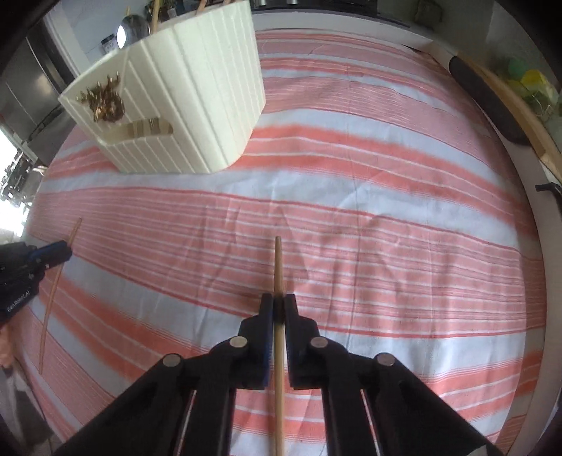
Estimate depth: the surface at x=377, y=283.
Looks like 0.124m.
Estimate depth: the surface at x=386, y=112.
Looks like 0.174m.
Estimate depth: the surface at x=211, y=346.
Looks like 0.120m.
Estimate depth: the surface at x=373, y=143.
Looks like 0.161m.
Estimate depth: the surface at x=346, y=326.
Looks like 0.117m.
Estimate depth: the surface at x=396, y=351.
Looks like 0.107m.
